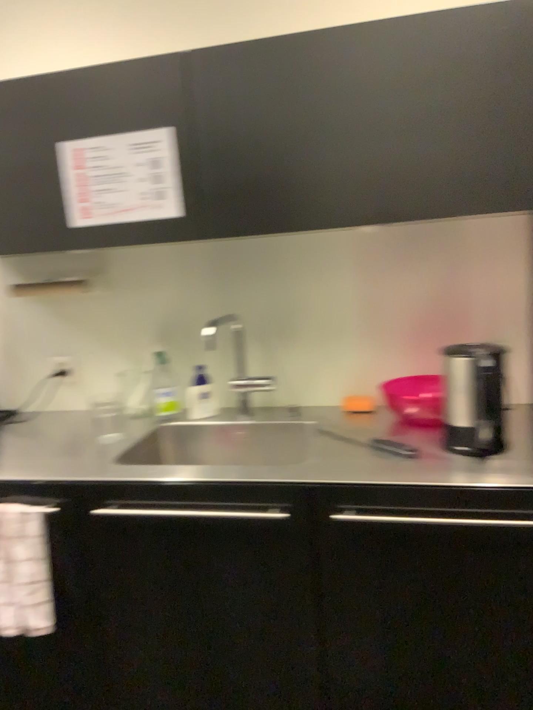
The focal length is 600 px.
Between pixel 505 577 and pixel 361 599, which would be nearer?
pixel 505 577

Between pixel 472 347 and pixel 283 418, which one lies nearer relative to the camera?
pixel 472 347

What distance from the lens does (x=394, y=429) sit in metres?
1.68

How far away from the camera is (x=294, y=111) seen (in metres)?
1.40

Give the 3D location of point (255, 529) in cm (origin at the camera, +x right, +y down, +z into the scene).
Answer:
(-2, 41, 134)

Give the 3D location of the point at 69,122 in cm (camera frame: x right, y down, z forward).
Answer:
(-50, -58, 152)

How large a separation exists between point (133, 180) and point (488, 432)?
1.07 meters

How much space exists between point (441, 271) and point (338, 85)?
0.63 meters

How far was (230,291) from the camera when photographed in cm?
188

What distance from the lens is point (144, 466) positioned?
147 cm

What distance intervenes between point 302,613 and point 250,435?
1.78 ft

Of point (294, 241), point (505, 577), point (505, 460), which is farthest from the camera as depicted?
point (294, 241)

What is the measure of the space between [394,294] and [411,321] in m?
0.10

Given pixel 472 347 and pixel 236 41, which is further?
pixel 236 41

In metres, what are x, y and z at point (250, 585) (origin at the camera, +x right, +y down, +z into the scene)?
(-0.04, 0.55, 1.37)

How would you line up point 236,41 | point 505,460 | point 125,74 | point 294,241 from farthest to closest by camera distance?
point 294,241, point 236,41, point 125,74, point 505,460

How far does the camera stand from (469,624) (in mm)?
1264

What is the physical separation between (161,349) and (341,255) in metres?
0.66

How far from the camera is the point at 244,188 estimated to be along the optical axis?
57.6 inches

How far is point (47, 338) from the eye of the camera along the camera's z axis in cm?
205

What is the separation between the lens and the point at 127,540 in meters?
1.40

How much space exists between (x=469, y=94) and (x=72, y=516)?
4.36 feet

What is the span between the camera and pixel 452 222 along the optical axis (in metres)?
1.70
